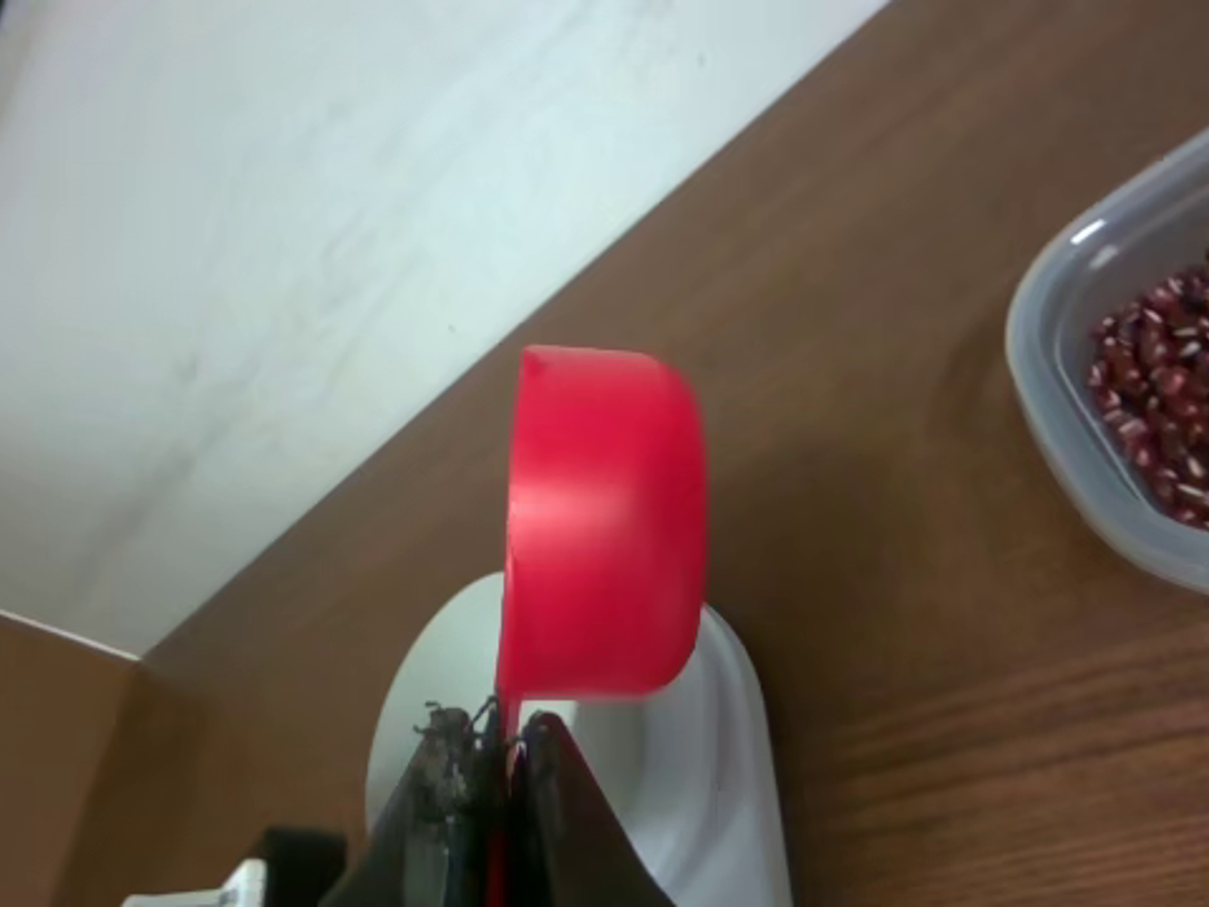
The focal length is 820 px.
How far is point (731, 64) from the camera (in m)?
0.491
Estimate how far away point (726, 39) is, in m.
0.481
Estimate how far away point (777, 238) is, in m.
0.439
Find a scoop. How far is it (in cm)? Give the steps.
Position in the image: (605, 467)
Edges: (596, 697), (617, 352)
Size in pixels = sqrt((617 - 596)^2 + (697 - 352)^2) = 346 px
True size: about 4.4 cm
Depth = focal length * true size / size in pixels = 820 * 4.4 / 346 = 10.4 cm
